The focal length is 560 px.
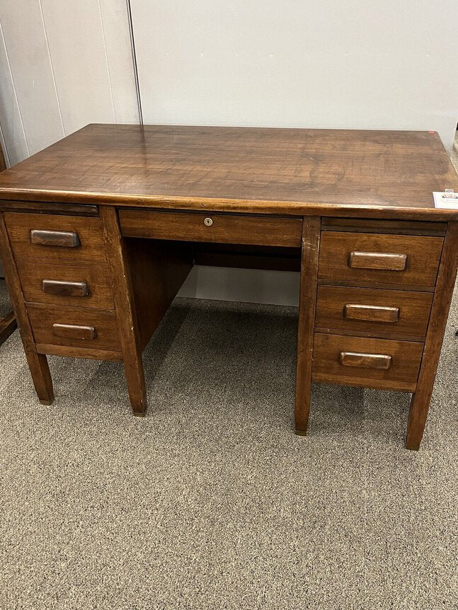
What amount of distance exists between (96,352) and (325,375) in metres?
0.64

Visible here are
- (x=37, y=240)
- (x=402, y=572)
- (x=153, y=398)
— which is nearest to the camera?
(x=402, y=572)

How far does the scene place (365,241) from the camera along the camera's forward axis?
1.26m

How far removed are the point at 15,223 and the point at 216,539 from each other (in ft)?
3.03

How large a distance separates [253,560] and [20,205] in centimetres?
101

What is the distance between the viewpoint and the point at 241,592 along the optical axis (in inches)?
46.3

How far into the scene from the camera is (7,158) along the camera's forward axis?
215 cm

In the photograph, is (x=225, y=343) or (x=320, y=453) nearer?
(x=320, y=453)

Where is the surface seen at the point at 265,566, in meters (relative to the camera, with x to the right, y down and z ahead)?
(0.08, 0.58, 1.23)

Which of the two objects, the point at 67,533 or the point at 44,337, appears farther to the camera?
the point at 44,337

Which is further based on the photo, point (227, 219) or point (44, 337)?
point (44, 337)

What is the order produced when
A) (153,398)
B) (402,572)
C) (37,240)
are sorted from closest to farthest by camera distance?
(402,572) < (37,240) < (153,398)

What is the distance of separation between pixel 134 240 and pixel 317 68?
0.81 meters

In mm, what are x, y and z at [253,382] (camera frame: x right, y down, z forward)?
(80, 249, 1799)

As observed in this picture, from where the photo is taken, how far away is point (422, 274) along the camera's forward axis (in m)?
1.27

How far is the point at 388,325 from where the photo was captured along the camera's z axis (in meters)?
1.35

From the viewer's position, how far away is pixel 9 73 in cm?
199

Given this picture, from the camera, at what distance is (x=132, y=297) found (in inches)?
58.9

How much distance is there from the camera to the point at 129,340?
154 centimetres

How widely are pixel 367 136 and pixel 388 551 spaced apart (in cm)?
114

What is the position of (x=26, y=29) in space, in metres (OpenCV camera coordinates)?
(-0.67, -0.92, 1.91)

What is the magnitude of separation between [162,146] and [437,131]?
0.84 m

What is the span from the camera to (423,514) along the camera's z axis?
134cm
